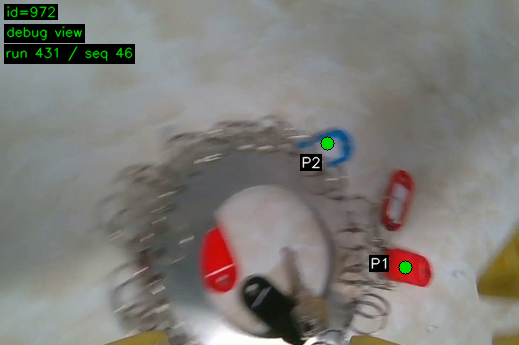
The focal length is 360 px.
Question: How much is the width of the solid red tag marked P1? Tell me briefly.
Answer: Probably around 2.1 cm.

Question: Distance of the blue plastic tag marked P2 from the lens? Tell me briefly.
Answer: Around 24.2 cm.

